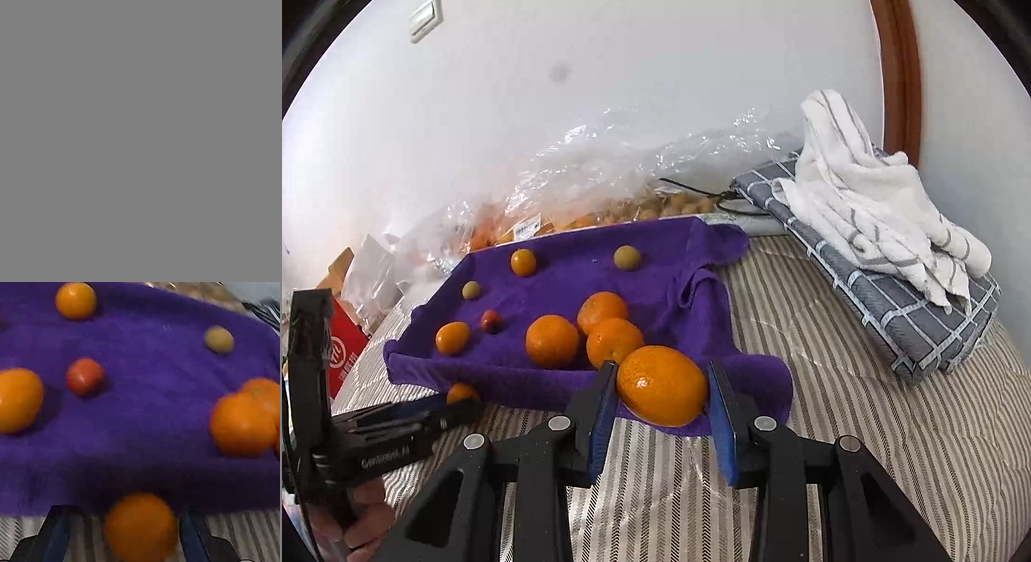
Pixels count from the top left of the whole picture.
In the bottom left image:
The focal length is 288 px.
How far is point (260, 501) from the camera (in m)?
0.15
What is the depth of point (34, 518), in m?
0.13
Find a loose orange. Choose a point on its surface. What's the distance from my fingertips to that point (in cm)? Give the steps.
Where the fingertips would meet: pixel (126, 513), depth ≈ 13.1 cm
Loose orange: pixel (140, 529), depth ≈ 10.9 cm
Forward = object depth - fingertip depth = 10.9 - 13.1 = -2.2 cm
Right of the fingertips ≈ 0.6 cm
Down from the fingertips ≈ 0.1 cm
Total distance = √(forward² + right² + down²) = √((-2.2)² + 0.6² + 0.1²) = 2.3 cm
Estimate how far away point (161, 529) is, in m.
0.11
